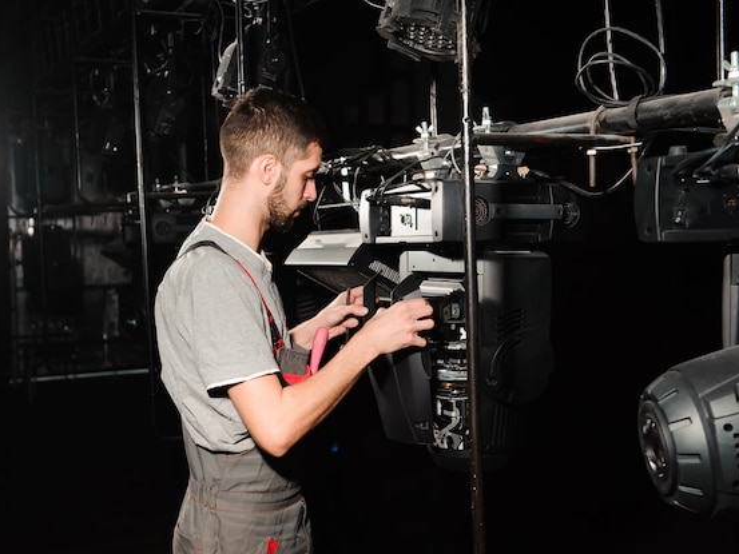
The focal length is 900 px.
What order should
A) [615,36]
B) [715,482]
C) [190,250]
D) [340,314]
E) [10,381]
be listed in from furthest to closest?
[10,381], [615,36], [340,314], [190,250], [715,482]

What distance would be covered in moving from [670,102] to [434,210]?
0.61 m

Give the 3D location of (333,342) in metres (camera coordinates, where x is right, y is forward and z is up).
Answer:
(-0.13, 3.23, -0.24)

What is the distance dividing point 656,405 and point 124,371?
7.44 metres

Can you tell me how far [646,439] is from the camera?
1.49m

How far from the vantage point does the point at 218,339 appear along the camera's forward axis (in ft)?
5.52

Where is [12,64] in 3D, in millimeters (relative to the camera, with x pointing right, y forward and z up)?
(-3043, 7665, 1812)

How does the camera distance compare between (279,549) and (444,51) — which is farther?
(444,51)

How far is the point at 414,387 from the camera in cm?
244

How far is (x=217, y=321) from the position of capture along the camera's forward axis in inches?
66.6

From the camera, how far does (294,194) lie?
1922mm

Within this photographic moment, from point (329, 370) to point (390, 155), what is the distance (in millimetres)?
1315

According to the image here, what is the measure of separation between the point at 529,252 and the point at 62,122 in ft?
22.2

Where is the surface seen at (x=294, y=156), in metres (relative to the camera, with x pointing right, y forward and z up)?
(-0.16, 1.91, 0.26)

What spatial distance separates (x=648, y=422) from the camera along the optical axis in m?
1.48

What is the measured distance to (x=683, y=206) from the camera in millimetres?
1508

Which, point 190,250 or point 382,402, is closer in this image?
point 190,250

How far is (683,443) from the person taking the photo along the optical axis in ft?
4.48

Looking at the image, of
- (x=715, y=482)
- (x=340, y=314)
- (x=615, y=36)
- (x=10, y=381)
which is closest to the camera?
(x=715, y=482)

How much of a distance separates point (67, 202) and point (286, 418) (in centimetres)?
743

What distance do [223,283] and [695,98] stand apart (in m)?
1.06

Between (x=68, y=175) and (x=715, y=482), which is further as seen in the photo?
(x=68, y=175)

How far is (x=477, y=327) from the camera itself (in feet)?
5.31
